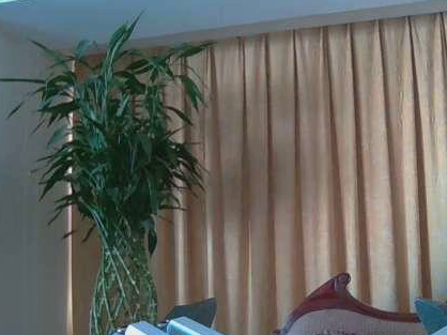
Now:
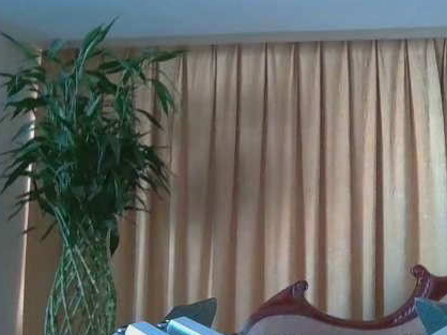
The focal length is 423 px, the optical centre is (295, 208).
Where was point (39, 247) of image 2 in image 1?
[82, 250]
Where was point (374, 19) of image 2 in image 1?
out of view
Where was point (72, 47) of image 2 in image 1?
[100, 50]
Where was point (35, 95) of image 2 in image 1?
[68, 101]
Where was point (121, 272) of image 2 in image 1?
[161, 272]
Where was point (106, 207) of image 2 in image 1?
[141, 207]
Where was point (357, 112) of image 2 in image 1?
[393, 94]
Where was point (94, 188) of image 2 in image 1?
[129, 189]
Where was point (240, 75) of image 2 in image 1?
[268, 65]
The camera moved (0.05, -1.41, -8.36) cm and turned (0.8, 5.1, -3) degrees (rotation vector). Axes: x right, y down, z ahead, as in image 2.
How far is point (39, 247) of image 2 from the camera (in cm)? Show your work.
Same point in image 1: (82, 250)
Lens distortion: small
With the camera's turn undone = (82, 250) rotated by (-0.8, -5.1, 3) degrees = (30, 245)
Disparity in x = 30 - 39 = -9 px, too small to triangulate
Depth ≈ 266.2 cm
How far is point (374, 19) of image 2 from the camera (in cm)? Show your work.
Same point in image 1: out of view, so can't triangulate
Depth ≈ 227.0 cm
